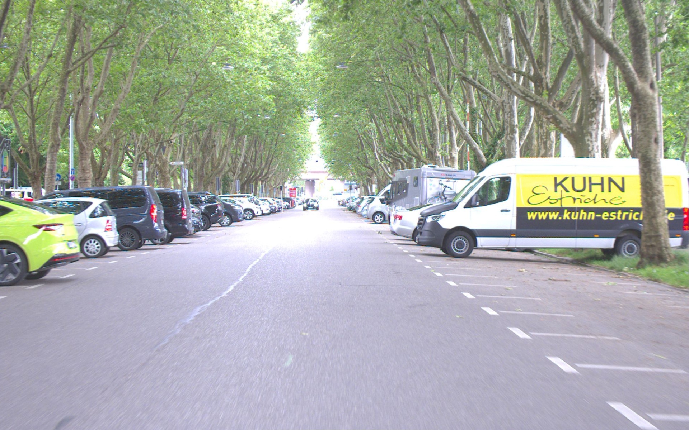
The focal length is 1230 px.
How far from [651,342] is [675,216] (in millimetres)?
14373

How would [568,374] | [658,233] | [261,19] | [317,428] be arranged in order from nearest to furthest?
[317,428] < [568,374] < [658,233] < [261,19]

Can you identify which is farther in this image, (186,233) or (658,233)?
(186,233)

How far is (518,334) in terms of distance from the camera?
13.4 m

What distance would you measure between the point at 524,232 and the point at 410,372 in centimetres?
2090

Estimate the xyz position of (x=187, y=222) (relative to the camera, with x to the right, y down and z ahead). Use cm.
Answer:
(-518, 39, 4124)

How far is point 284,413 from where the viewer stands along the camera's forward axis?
8602 mm

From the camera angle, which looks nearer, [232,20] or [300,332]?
[300,332]

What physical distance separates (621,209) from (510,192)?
314cm

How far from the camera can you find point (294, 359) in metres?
11.2

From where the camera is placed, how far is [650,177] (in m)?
31.1

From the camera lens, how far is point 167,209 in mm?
36252

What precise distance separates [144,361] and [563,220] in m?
21.2

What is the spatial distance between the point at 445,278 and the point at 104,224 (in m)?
12.2

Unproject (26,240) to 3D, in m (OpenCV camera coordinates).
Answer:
(-5.45, 0.51, 21.19)

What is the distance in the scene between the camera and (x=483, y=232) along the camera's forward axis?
31260mm

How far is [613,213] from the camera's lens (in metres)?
31.0

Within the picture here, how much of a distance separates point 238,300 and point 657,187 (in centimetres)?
1323

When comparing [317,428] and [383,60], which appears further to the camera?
[383,60]

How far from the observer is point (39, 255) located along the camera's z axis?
21.2 metres

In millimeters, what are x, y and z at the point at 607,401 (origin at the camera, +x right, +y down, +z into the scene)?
(1990, 1424, 9221)

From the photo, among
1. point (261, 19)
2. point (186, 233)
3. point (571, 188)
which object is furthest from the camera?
point (261, 19)

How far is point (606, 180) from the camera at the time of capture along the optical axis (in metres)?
31.1
